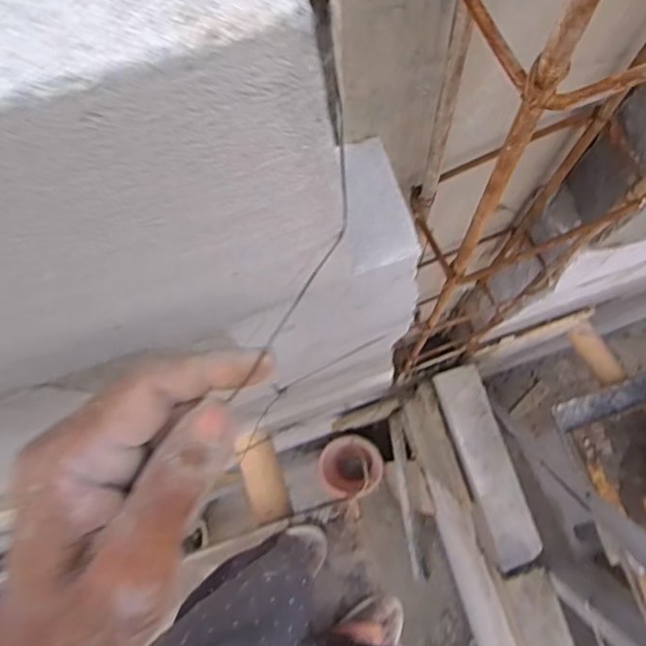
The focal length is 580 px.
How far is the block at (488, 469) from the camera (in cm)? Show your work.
Edge pixels: (450, 369), (523, 568)
True span ≈ 38.3 cm
Span in the image = sqrt((523 - 450)^2 + (568 - 369)^2) = 212 px
Distance from the camera = focal length * true span / span in the image = 580 * 38.3 / 212 = 104.8 cm
